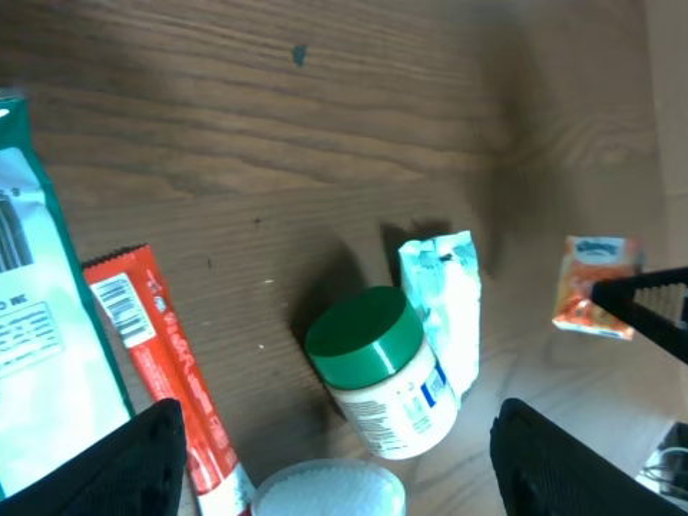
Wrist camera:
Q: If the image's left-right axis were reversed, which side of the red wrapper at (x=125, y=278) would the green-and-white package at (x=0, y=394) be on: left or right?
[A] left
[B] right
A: B
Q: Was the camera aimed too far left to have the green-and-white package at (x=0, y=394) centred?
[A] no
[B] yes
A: A
